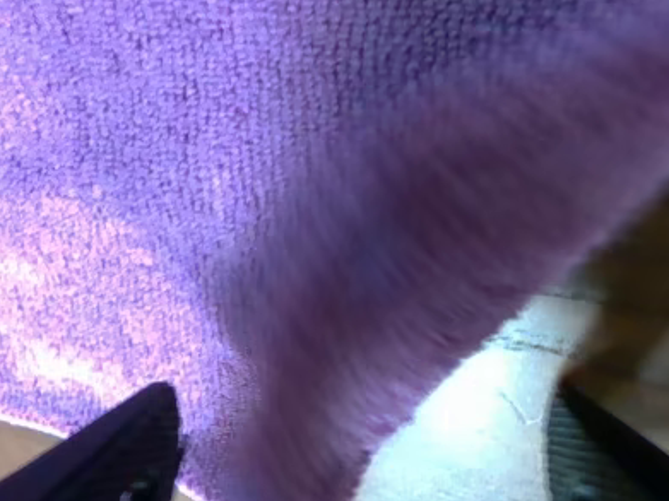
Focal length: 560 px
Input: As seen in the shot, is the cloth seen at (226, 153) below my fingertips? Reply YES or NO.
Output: NO.
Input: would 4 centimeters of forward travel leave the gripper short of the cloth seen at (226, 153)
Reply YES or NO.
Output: NO
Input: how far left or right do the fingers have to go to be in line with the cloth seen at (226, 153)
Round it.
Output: Maybe 1 inch to the left.
